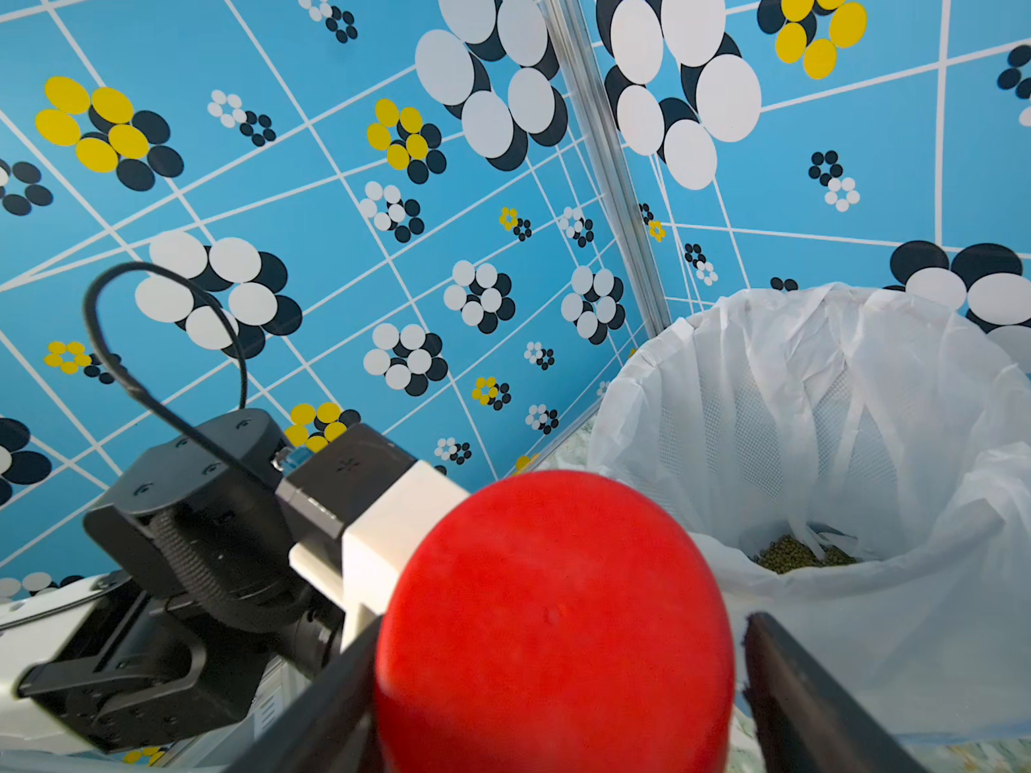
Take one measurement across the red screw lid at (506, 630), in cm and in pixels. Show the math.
True size ≈ 6.0 cm
Endpoints: (381, 630), (730, 630)
Size in pixels = 730 - 381 = 349 px
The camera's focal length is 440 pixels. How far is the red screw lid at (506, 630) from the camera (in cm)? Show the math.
Depth = focal length * true size / size in pixels = 440 * 6.0 / 349 = 7.6 cm
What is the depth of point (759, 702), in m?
0.087
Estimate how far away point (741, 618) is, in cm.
21.2
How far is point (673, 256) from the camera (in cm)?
75.0
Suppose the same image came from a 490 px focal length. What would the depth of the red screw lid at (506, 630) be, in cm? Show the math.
Depth = focal length * true size / size in pixels = 490 * 6.0 / 349 = 8.4 cm
